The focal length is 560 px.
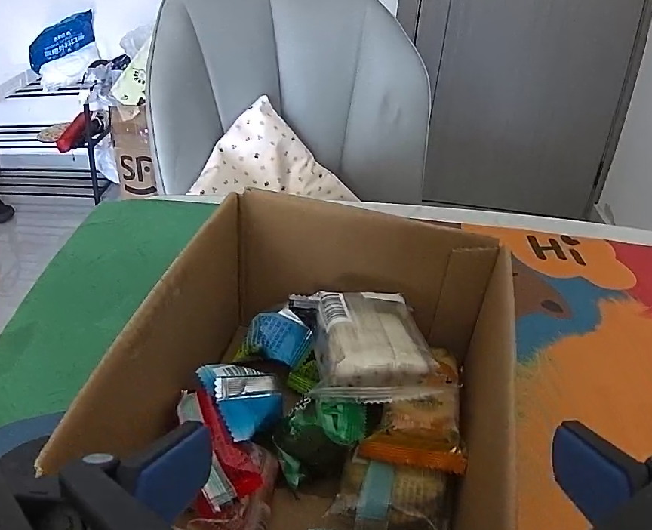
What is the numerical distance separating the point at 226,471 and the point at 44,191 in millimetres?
2063

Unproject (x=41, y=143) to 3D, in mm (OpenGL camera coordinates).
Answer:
(-1085, 464, -1905)

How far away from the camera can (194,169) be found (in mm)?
762

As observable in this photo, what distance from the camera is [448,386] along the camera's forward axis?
260 millimetres

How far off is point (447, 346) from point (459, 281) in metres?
0.044

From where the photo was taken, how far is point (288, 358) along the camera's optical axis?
11.56 inches

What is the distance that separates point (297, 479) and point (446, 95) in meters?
1.773

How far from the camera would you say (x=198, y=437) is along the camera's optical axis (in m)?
0.125

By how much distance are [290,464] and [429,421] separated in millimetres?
67

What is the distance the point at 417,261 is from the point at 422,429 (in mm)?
96

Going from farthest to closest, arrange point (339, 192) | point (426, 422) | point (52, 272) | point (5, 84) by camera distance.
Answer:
point (5, 84)
point (339, 192)
point (52, 272)
point (426, 422)

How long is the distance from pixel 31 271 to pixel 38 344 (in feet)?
4.783

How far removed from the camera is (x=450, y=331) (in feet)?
1.042

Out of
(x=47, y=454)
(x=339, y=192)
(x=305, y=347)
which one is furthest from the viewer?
(x=339, y=192)

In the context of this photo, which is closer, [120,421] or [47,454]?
[47,454]

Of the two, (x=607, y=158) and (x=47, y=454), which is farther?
(x=607, y=158)

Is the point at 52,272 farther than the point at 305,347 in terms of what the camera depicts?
Yes

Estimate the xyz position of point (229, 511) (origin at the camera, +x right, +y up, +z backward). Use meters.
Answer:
(-0.042, -0.102, -0.217)

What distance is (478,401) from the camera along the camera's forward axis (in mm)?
249

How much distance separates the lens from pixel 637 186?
1678 millimetres

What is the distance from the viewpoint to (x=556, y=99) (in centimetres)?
179.3

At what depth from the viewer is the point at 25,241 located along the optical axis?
171.9cm

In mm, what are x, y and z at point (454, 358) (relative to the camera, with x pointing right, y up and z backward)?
(75, -55, -319)
